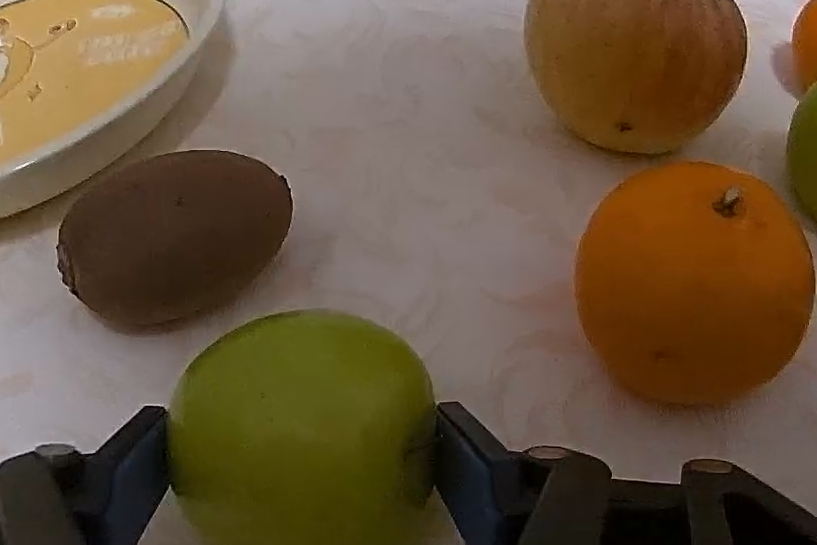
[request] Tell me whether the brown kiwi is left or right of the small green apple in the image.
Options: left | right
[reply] left
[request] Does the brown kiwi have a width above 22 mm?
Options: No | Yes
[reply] Yes
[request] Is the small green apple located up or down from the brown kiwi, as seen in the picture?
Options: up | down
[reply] down
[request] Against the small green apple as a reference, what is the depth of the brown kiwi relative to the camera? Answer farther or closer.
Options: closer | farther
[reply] farther
